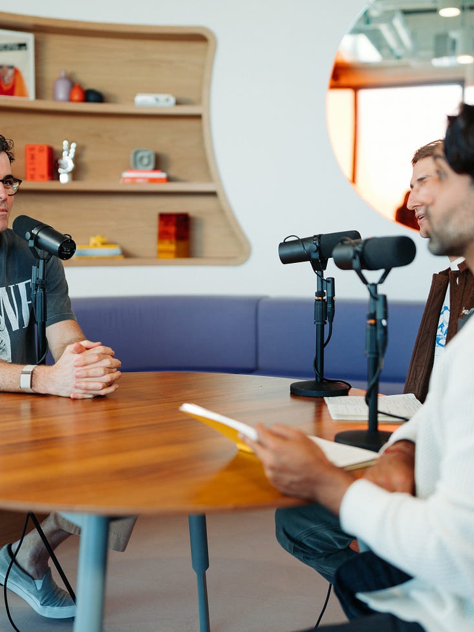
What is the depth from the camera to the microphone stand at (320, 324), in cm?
194.3
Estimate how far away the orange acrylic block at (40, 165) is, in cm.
421.1
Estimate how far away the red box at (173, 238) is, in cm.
435.2
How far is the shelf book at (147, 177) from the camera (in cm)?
430.1
